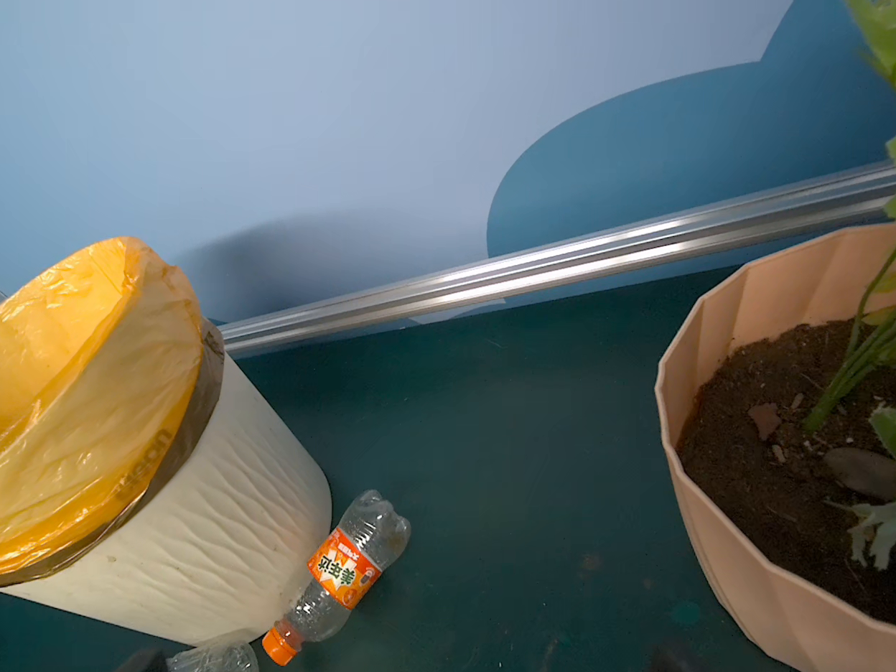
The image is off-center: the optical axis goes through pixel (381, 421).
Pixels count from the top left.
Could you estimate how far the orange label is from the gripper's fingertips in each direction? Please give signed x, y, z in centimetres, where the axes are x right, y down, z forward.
(-4.1, 8.9, 32.2)
